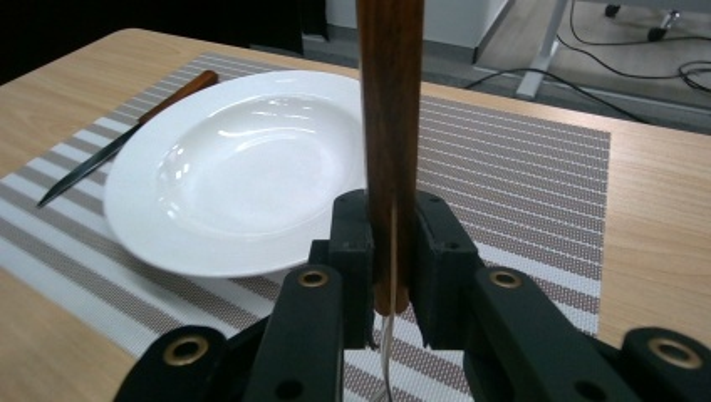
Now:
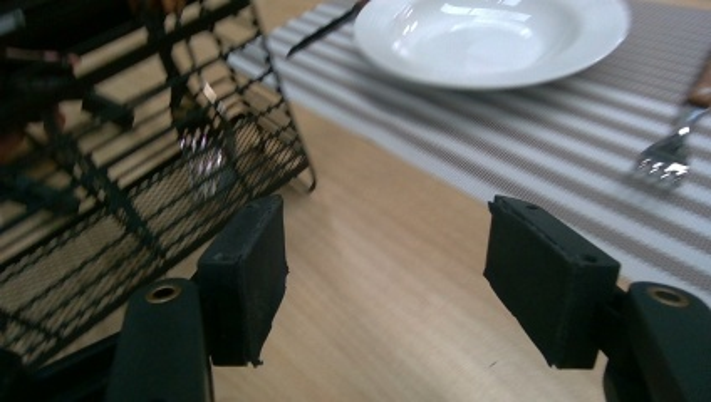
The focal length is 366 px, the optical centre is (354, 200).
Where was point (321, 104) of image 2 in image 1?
[67, 291]
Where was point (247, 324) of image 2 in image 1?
on the gripper
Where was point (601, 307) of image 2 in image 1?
on the gripper
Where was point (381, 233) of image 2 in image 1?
out of view
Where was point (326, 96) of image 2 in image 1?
[77, 275]
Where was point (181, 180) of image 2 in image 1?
out of view
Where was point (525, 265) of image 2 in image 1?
on the gripper
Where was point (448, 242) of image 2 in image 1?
out of view
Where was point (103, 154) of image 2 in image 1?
out of view
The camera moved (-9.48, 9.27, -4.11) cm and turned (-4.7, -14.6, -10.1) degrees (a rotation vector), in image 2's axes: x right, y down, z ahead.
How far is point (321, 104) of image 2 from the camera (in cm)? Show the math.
Match in image 1: (67, 291)
Lens distortion: small
Without the rotation = (67, 291) rotated by (4.7, 14.6, 10.1) degrees = (190, 213)
Shift in x = 190 - 321 = -131 px
Pixels from centre = 190 - 354 = -164 px
Depth = (focal length × move right - pixels from centre × move ahead) / shift = (366 × (-9.48) - (-164) × (-4.11)) / (-131) = (-3469.68 - 674.04) / (-131) = -4143.72 / (-131) = 31.6 cm
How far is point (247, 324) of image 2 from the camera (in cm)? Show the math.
Match in image 1: it moves with the camera, so can't triangulate
Depth ≈ 7.1 cm
